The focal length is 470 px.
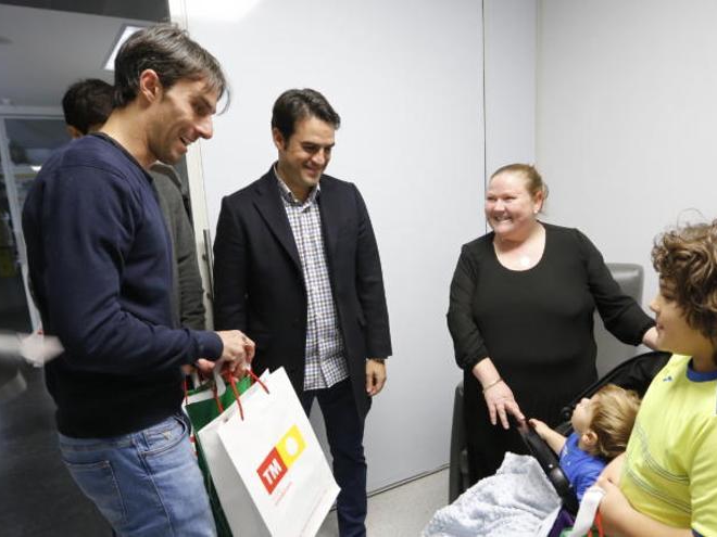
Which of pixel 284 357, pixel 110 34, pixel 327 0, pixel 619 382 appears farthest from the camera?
pixel 110 34

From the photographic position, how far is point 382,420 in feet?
7.03

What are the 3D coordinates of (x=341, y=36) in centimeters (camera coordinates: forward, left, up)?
(187, 6, 93)

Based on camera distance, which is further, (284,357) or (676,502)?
(284,357)

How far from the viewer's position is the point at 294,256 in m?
1.44

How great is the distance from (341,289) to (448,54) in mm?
1298

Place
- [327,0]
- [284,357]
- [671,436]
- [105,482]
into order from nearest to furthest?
[671,436]
[105,482]
[284,357]
[327,0]

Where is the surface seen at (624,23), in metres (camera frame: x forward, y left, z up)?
(2.05, -1.20, 1.11)

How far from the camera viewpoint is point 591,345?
1439mm

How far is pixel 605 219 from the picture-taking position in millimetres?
2228

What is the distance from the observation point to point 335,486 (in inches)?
48.4

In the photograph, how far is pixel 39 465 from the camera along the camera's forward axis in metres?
2.60

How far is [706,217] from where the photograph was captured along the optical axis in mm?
1844

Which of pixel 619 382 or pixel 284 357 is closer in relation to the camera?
pixel 619 382

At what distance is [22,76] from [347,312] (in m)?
3.70

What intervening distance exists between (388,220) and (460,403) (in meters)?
0.83

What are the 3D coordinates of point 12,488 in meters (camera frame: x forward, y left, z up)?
(2.38, 1.69, -1.08)

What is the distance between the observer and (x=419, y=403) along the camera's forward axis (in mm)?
2230

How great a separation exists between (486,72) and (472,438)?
67.1 inches

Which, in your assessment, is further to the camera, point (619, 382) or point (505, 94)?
point (505, 94)

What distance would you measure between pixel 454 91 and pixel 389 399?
4.82 ft

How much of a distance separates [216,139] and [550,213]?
1.76 meters

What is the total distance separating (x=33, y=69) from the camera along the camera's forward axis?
3577 mm
